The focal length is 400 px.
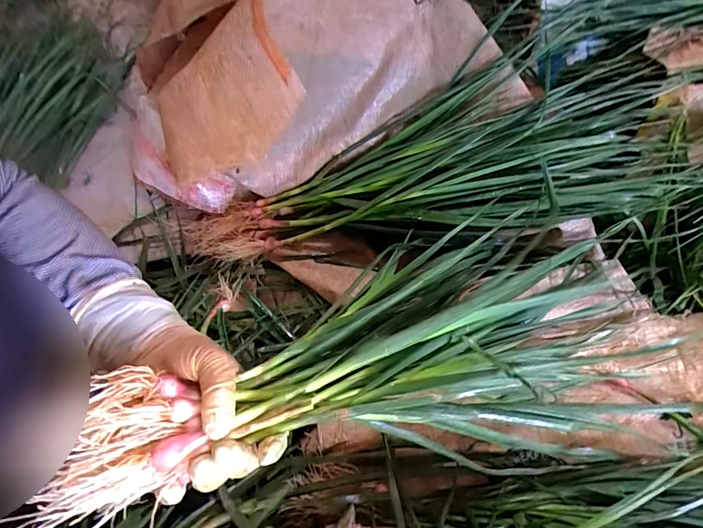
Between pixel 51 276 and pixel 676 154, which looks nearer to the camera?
pixel 51 276

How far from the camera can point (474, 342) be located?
362 mm

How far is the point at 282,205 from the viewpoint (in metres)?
0.611

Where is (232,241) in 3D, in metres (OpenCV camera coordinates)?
(-0.175, -0.034, 0.597)

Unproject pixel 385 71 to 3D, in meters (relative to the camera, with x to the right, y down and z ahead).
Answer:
(0.052, -0.289, 0.596)

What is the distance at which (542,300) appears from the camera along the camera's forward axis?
40.5 centimetres

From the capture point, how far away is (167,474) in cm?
25.2

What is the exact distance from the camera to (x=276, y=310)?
22.56 inches

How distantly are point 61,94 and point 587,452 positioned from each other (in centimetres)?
94.9

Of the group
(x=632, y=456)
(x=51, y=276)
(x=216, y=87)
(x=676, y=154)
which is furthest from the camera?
(x=676, y=154)

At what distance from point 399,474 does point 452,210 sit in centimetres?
33.5

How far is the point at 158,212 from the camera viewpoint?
2.056ft

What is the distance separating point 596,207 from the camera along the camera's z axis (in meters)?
0.510

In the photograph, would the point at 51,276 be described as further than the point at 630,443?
No

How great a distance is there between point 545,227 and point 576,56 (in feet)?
1.498

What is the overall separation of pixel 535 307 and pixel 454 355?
11.7cm

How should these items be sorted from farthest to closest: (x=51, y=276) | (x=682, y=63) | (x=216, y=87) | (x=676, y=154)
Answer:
(x=682, y=63), (x=676, y=154), (x=216, y=87), (x=51, y=276)

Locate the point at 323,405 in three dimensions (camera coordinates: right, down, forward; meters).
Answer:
(-0.020, 0.102, 0.292)

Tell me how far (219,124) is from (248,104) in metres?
0.050

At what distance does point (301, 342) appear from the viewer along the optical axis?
0.326 meters

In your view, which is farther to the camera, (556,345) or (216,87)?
(556,345)

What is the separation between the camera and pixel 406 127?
0.594 m

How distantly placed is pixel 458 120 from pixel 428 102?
0.181 feet
